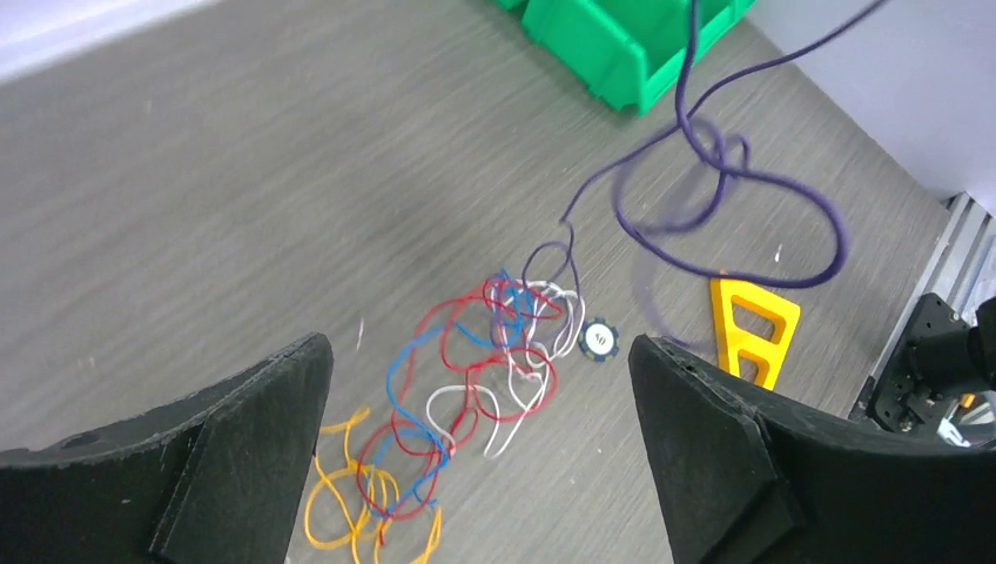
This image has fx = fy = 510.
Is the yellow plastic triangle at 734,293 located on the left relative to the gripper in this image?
no
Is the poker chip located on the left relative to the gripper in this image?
no
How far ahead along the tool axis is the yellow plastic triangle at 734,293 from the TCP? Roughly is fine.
229 mm
